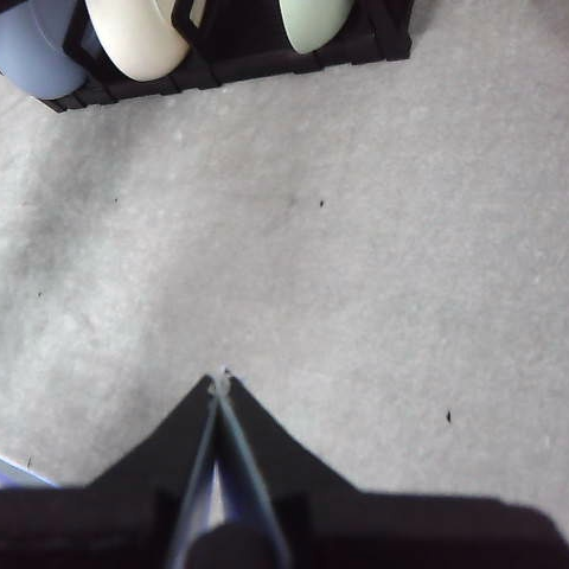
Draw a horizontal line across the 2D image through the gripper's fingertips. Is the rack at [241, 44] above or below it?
Above.
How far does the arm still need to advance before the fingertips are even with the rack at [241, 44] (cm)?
40.4 centimetres.
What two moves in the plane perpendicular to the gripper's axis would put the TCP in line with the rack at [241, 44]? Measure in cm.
Right by 1.5 centimetres, then up by 9.7 centimetres.
